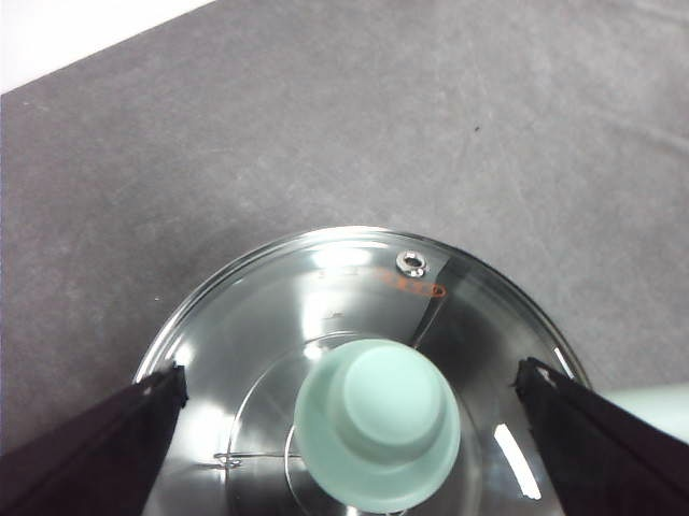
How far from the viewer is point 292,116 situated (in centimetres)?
42.4

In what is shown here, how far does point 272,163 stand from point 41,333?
20.1 cm

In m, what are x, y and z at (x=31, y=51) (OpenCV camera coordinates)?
(-0.265, -0.172, 0.404)

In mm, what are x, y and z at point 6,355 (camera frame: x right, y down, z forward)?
(-213, 60, 302)

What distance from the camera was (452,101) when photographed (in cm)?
45.3

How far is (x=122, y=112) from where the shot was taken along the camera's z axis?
1.342ft

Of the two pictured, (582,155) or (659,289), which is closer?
(659,289)

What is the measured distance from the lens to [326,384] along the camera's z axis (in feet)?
0.453

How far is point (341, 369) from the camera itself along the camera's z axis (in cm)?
13.3

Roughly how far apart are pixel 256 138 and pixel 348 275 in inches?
9.45

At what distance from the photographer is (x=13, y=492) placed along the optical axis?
0.233ft

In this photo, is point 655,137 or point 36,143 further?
point 655,137

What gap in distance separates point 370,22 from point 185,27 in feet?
0.598

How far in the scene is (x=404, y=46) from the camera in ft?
1.595

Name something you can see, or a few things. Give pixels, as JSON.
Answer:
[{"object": "lid", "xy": [355, 334]}]

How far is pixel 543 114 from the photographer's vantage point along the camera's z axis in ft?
1.495

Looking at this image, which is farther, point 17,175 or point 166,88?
point 166,88

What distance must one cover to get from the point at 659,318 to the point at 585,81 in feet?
0.829
